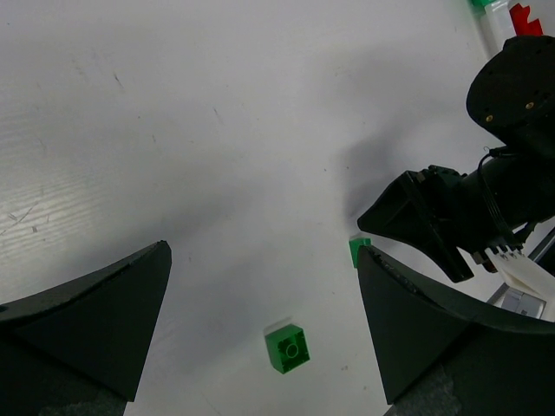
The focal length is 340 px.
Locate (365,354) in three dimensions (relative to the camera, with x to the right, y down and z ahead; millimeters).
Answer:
(102, 165, 387)

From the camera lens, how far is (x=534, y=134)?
201 mm

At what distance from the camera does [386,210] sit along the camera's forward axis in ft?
1.080

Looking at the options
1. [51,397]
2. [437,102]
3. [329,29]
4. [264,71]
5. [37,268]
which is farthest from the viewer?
[437,102]

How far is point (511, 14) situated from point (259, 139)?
1.785 feet

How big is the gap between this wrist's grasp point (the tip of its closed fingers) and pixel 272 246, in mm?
188

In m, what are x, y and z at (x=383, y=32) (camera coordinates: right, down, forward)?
(0.140, -0.232, 0.440)

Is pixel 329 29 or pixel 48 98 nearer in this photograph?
pixel 48 98

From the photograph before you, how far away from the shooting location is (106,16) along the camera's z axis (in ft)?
0.900

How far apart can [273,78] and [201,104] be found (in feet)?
0.285

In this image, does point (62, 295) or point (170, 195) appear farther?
point (170, 195)

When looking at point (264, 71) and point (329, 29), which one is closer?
point (264, 71)

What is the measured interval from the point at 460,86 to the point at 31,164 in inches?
22.12

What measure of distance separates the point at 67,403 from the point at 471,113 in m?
0.246

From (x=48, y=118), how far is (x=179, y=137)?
9.8 centimetres

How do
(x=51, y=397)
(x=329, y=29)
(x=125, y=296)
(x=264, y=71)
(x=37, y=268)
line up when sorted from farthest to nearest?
(x=329, y=29)
(x=264, y=71)
(x=37, y=268)
(x=125, y=296)
(x=51, y=397)

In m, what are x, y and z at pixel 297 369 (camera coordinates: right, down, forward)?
(0.021, 0.161, 0.340)

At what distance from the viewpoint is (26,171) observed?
0.241 metres

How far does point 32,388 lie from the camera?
69 millimetres

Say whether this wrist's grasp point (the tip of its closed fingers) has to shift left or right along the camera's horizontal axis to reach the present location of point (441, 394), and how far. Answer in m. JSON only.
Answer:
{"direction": "right", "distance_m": 0.043}

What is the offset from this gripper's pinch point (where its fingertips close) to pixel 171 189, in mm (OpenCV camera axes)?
(-84, -36, 142)

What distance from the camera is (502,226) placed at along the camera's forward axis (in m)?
0.259

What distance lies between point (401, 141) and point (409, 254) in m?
0.147

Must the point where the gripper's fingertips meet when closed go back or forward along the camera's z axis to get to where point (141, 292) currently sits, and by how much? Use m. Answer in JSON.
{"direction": "back", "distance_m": 0.029}

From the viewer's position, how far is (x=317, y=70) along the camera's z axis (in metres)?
0.381

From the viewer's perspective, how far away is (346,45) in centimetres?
40.5

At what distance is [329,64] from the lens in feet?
1.278
